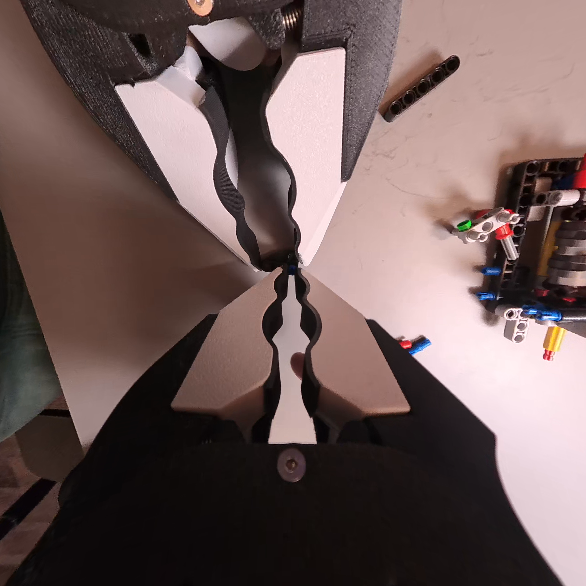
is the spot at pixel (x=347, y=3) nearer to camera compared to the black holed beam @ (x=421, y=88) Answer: Yes
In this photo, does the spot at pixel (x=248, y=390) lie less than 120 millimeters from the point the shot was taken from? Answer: Yes
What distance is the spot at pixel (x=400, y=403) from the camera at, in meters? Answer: 0.065 meters
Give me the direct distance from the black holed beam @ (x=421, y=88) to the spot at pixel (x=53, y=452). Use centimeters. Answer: 49.6 centimeters
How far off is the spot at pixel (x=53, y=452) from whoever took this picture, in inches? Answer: 11.7 inches
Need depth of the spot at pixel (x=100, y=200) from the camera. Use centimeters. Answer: 15.7 centimeters
